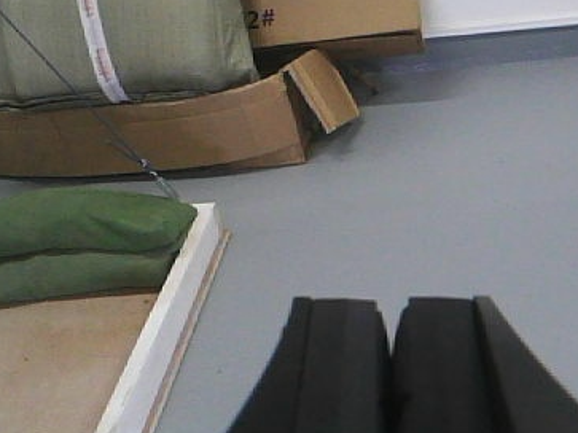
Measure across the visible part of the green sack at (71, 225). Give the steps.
Actual span ~ 13.4 cm
Edges: (70, 187), (72, 249)
Apparent span = sqrt((72 - 70)**2 + (249 - 187)**2) = 62 px
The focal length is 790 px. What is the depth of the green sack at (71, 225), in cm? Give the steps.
Depth = focal length * actual span / apparent span = 790 * 13.4 / 62 = 170.7 cm
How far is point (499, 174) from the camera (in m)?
1.905
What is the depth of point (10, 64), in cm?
187.4
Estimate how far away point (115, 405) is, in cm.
124.2
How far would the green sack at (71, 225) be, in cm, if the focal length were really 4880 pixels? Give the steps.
Depth = focal length * actual span / apparent span = 4880 * 13.4 / 62 = 1054.7 cm
